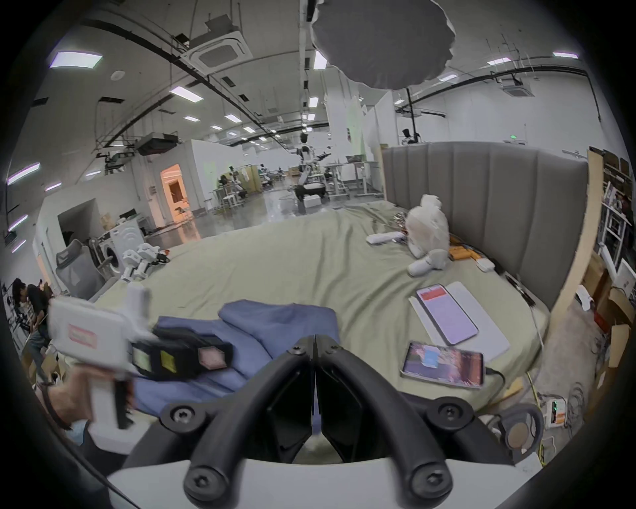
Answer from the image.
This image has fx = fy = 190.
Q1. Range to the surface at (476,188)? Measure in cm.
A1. 43.1cm

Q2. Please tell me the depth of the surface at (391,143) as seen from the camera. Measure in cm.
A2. 244.5cm

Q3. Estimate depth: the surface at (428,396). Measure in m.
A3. 0.197m

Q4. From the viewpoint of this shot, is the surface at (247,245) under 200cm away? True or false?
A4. True

